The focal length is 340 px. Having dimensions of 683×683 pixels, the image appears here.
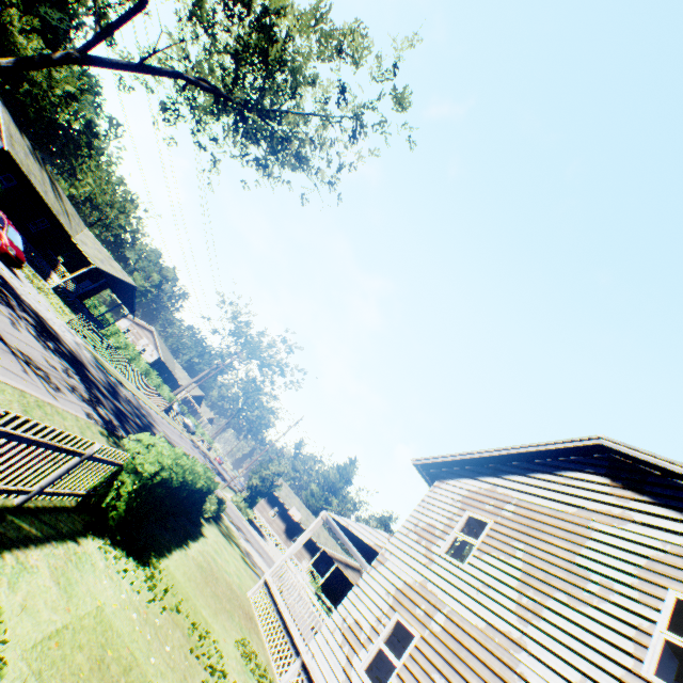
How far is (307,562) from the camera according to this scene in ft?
157

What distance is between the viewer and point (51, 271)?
111ft

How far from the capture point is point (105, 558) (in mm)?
6422

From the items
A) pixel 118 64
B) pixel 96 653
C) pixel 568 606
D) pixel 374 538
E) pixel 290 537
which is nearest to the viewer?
pixel 96 653

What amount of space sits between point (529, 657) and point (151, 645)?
23.1 feet

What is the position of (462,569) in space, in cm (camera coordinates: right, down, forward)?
(325, 611, 916)

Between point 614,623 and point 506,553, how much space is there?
259 centimetres

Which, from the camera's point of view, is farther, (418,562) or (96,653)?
(418,562)

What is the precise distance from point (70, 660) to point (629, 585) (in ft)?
30.5

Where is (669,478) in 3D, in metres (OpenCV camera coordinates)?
(7.59, 3.17, 7.90)

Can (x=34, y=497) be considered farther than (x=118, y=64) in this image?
No

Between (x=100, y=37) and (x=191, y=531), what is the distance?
22.2m

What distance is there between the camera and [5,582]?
4.09m

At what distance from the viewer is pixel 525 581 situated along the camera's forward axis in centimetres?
793

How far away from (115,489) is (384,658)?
10.1 metres

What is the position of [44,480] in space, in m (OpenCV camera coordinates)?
(-4.75, 2.23, 5.46)

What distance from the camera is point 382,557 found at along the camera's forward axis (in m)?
11.3

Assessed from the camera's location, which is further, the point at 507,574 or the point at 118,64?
the point at 118,64

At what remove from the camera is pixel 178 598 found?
26.3 feet

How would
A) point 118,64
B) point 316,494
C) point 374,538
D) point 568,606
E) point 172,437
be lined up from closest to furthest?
point 568,606, point 374,538, point 118,64, point 172,437, point 316,494

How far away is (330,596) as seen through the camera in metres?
46.7

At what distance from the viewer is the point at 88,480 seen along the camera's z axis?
6.63m

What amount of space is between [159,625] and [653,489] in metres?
10.9
